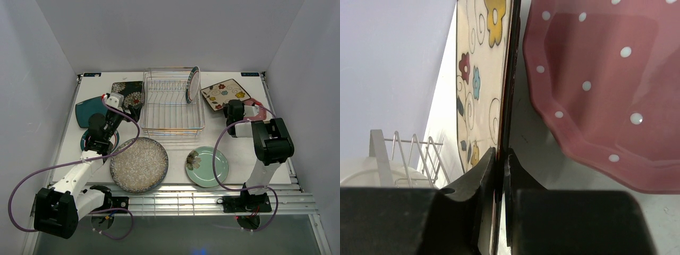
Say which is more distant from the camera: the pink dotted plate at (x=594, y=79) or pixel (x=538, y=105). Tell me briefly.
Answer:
Looks like pixel (x=538, y=105).
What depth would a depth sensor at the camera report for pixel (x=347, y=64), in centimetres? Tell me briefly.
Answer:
Roughly 32.7cm.
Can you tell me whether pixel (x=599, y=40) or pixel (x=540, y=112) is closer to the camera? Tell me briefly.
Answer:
Closer: pixel (x=599, y=40)
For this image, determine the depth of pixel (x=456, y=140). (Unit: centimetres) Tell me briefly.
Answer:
It's 34.2cm away.
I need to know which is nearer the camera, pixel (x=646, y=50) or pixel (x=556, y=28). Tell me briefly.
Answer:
That would be pixel (x=646, y=50).
